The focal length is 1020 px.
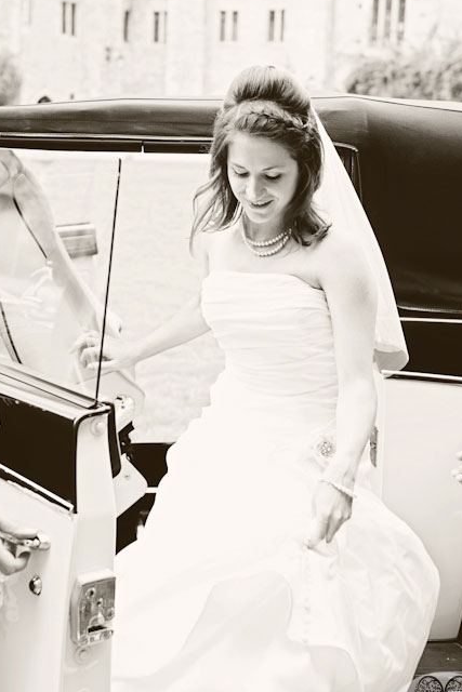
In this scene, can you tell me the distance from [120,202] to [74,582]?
33.9 inches

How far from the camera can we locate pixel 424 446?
10.8 ft

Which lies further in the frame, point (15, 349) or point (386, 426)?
point (386, 426)

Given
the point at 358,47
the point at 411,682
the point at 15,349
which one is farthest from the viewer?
the point at 358,47

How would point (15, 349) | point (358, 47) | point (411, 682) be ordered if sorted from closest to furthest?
point (15, 349) < point (411, 682) < point (358, 47)

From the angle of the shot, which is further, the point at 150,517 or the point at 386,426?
the point at 386,426

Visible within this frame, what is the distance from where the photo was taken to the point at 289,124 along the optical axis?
2449 millimetres

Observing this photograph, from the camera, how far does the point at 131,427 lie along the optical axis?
3428 millimetres

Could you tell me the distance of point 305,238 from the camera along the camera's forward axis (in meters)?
2.59

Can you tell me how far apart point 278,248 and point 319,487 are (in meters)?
0.63

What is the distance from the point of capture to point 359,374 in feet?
8.23

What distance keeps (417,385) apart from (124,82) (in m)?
45.7

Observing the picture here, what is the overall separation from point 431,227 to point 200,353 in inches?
49.9

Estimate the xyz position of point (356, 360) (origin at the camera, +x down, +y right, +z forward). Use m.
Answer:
(0.04, 0.31, 2.51)

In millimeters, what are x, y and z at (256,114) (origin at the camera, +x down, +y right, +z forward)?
(-554, 62, 2440)

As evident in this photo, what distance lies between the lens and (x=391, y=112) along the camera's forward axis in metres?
3.25

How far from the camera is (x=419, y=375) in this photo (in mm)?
3276

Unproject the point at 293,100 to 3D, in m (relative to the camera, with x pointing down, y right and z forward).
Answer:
(-0.60, 0.15, 2.48)

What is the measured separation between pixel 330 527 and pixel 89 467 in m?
0.77

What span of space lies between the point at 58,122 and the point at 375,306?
1182mm

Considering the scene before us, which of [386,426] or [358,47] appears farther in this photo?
[358,47]

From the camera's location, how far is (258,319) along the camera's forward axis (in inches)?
103

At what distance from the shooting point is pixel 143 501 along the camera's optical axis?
363 centimetres
